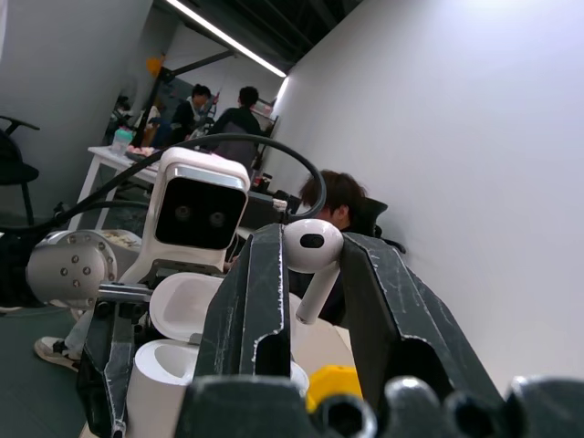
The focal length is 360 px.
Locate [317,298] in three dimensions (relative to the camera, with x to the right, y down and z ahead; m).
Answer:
(0.010, 0.027, 0.118)

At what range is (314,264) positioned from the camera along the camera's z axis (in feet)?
0.33

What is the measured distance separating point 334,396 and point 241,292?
25 millimetres

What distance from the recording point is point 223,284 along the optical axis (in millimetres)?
72

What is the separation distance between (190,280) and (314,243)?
77 mm

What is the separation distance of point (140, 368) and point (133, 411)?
1.4cm

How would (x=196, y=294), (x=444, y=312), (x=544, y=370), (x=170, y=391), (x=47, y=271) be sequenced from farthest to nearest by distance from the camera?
(x=544, y=370) > (x=47, y=271) > (x=196, y=294) > (x=170, y=391) > (x=444, y=312)

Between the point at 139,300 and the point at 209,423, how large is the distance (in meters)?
0.14

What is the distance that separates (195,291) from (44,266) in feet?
0.57

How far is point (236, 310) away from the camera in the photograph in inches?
2.49

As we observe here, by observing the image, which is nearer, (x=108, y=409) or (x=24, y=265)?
(x=108, y=409)

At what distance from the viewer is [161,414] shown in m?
0.11

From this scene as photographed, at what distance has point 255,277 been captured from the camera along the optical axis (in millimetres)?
69

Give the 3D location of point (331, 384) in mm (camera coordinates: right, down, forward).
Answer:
(54, 205, 440)

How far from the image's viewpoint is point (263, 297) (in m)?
0.06

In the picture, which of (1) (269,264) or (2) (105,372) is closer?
(1) (269,264)

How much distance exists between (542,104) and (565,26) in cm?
23.1

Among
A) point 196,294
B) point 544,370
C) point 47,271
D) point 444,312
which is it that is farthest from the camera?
point 544,370

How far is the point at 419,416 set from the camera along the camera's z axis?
48 millimetres

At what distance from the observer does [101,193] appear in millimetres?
247

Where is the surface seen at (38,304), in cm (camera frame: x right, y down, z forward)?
(-19.2, 6.7, 27.4)

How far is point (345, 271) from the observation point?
98 millimetres

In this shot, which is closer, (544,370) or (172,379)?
(172,379)
